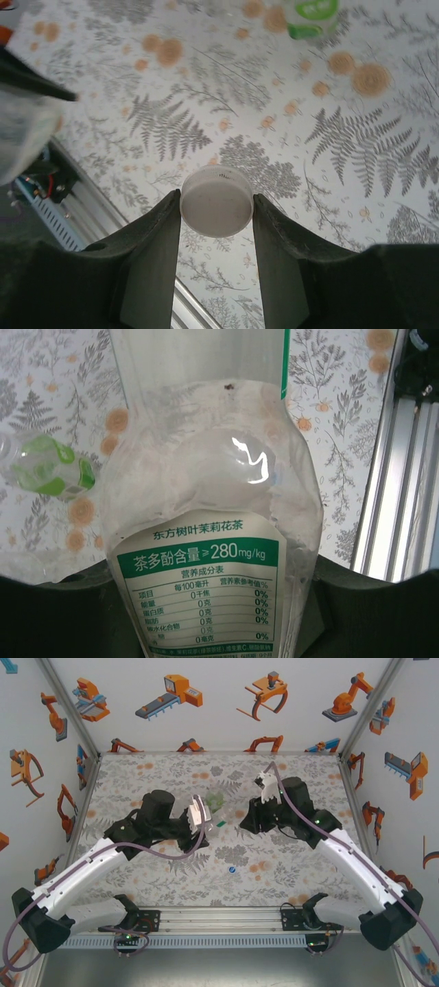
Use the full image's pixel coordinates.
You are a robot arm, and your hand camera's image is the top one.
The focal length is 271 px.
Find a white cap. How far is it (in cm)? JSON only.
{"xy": [215, 206], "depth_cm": 13.8}
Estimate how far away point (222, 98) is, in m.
0.391
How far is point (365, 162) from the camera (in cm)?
32.0
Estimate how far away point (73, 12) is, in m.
0.511
